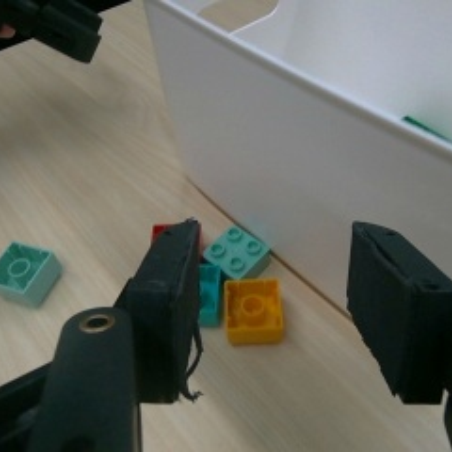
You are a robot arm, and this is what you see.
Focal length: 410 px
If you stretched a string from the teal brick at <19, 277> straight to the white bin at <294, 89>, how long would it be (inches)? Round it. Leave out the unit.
8

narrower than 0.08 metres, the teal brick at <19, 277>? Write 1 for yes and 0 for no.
1

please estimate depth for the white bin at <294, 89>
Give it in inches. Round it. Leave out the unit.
6

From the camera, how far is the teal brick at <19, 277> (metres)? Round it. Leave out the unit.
0.25

